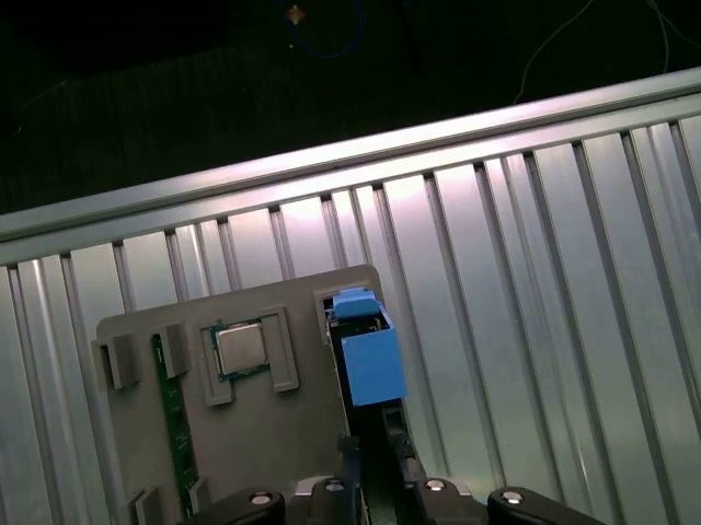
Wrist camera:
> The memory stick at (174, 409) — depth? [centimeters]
about 29.1 cm
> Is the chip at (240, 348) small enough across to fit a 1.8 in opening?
yep
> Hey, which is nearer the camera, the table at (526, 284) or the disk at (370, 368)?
the disk
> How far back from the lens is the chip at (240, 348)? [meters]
about 0.300 m
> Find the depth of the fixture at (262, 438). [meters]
about 0.307 m
